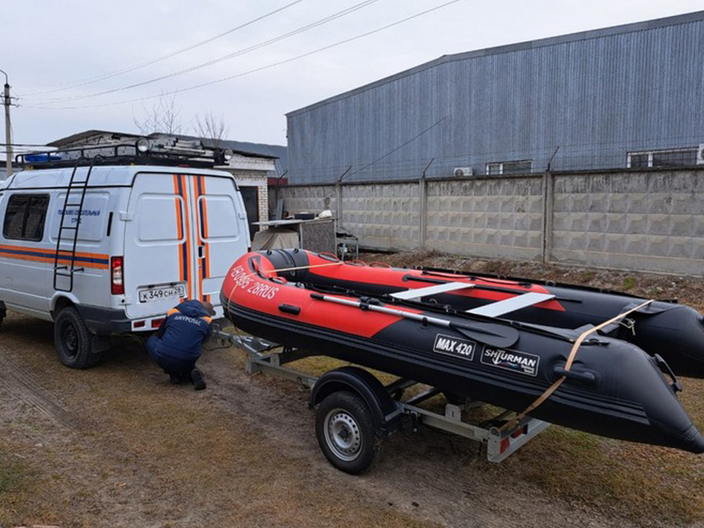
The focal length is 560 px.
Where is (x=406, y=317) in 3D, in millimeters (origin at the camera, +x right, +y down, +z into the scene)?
(354, 346, 3637)

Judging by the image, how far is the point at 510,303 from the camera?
4.04m

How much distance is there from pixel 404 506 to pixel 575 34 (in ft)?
51.5

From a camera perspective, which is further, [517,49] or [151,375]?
[517,49]

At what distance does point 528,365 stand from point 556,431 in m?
1.81

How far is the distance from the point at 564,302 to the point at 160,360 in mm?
3785

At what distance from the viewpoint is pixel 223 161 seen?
6887mm

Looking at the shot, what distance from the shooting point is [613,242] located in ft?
33.4

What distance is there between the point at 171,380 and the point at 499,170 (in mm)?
14196

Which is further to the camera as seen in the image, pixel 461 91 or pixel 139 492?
pixel 461 91

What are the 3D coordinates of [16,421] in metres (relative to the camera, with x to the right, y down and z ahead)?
(-2.86, 1.35, 4.77)

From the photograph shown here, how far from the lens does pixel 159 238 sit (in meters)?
5.82

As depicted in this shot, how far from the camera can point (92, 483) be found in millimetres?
3756

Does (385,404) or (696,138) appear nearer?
(385,404)

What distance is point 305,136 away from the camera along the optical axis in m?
25.8

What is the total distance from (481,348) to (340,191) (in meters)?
12.8

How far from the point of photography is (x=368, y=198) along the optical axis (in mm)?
15029

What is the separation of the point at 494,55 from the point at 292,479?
16.7 metres

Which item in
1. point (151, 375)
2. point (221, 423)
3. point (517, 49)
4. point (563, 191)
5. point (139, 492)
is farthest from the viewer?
point (517, 49)

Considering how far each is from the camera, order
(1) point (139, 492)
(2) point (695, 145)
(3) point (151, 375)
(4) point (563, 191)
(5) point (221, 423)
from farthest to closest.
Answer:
1. (2) point (695, 145)
2. (4) point (563, 191)
3. (3) point (151, 375)
4. (5) point (221, 423)
5. (1) point (139, 492)

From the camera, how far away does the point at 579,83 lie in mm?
15736

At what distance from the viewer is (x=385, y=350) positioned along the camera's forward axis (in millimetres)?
3676

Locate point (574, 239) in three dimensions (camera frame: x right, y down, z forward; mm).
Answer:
(4237, -466, 10739)
